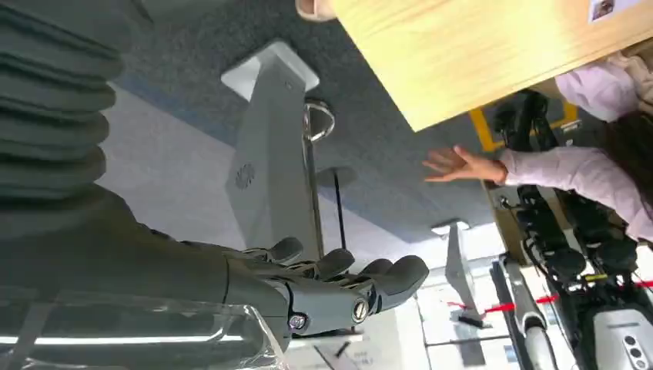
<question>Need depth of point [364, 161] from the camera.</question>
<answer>around 6.9 feet</answer>
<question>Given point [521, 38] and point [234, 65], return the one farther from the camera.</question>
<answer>point [234, 65]</answer>
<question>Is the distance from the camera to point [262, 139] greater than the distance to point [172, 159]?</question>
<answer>no</answer>
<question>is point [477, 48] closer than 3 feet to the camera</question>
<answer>yes</answer>
